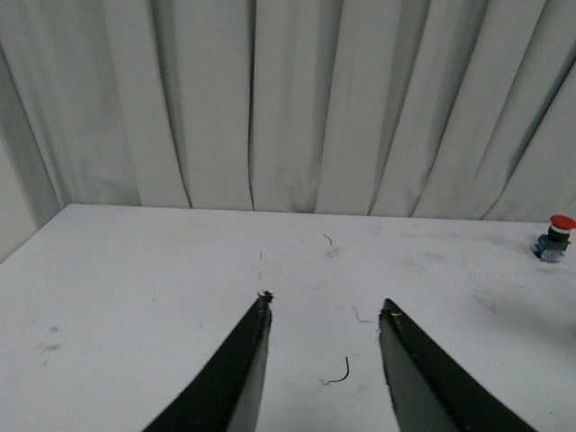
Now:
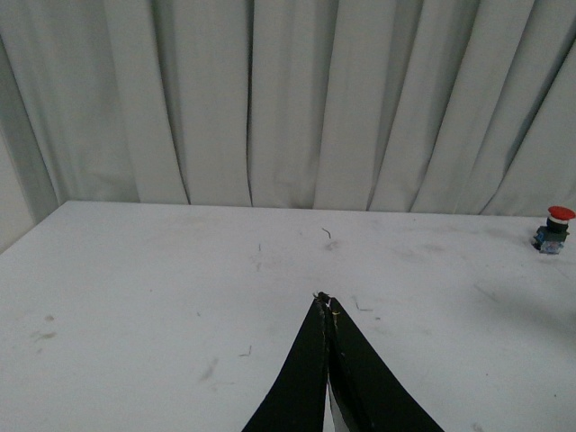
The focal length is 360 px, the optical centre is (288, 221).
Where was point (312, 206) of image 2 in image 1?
[314, 211]
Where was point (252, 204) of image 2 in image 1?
[253, 208]
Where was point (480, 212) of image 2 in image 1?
[481, 218]
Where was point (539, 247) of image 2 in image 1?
[540, 256]
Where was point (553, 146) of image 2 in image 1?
[556, 154]
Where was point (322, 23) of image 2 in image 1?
[326, 31]
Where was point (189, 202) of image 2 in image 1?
[190, 206]
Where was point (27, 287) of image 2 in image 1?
[31, 296]
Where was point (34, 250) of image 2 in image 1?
[37, 256]
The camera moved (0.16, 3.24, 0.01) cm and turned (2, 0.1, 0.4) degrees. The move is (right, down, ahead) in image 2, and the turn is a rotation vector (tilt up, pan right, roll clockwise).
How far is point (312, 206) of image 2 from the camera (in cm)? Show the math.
Same point in image 1: (314, 211)
Lens distortion: small
With the camera's turn undone = (314, 211) rotated by (-2, -0.1, -0.4) degrees = (313, 223)
Shift in y = 223 - 206 = 17 px
Pixels from centre = 223 - 221 = 2 px
Depth = (focal length · move down - pixels from centre · move ahead) / shift = (360 · 3.24 - 2 · 0.01) / 17 = (1166.4 - 0.02) / 17 = 1166.38 / 17 = 68.6 cm
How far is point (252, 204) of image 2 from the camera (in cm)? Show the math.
Same point in image 1: (253, 208)
Lens distortion: small
With the camera's turn undone = (253, 208) rotated by (-2, -0.1, -0.4) degrees = (252, 221)
Shift in y = 221 - 204 = 17 px
Pixels from centre = 221 - 221 = 0 px
Depth = (focal length · move down - pixels from centre · move ahead) / shift = (360 · 3.24 - 0 · 0.01) / 17 = (1166.4 - 0) / 17 = 1166.4 / 17 = 68.6 cm
